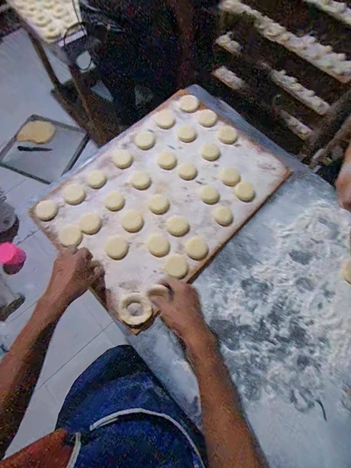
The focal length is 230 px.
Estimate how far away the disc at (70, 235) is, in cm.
55.7
